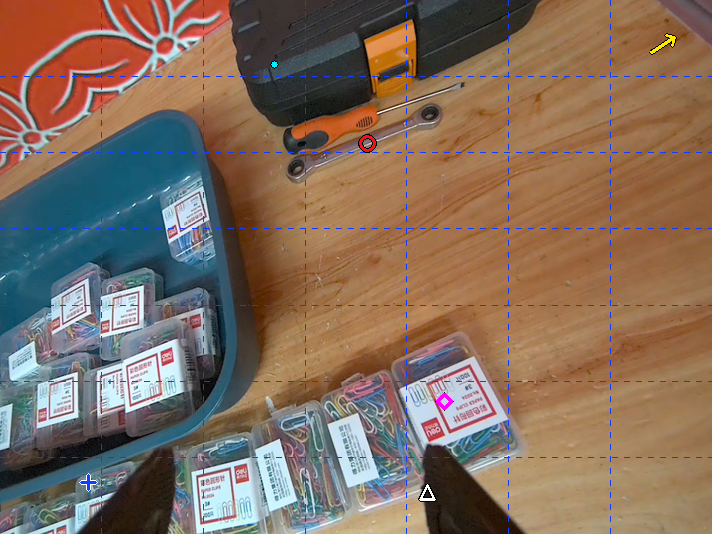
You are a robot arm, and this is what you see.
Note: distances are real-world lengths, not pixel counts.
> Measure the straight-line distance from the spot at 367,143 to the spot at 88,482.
34.5 cm
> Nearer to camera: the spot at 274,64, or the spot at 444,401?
The spot at 444,401
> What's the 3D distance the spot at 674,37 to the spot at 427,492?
35.0 cm
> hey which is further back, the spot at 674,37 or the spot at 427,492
The spot at 674,37
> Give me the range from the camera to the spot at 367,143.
30.6 cm
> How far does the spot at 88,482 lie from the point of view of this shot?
23.7 cm
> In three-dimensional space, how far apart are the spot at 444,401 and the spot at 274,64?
26.1 cm
